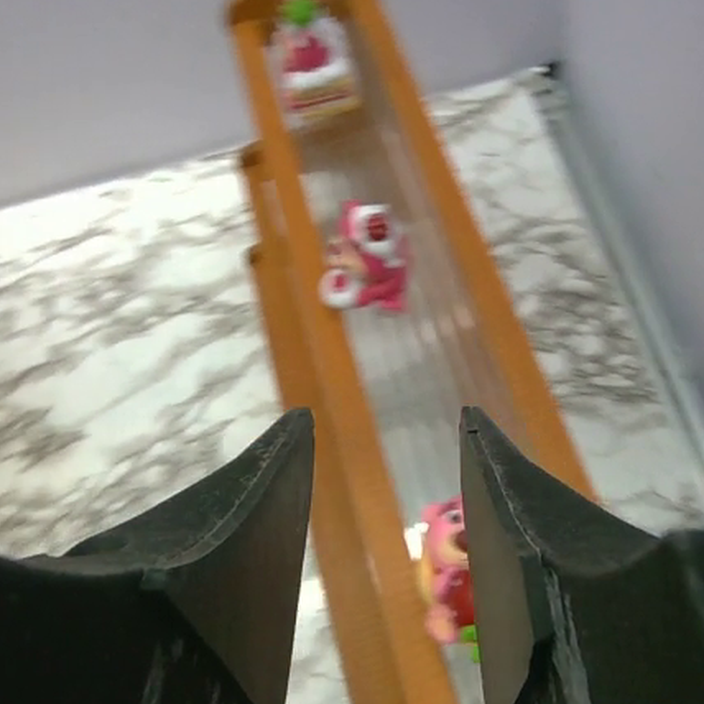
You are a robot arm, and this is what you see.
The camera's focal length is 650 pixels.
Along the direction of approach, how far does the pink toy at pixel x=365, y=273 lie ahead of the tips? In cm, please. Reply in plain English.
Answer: Something like 14.0 cm.
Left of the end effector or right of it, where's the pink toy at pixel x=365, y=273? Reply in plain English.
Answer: Left.
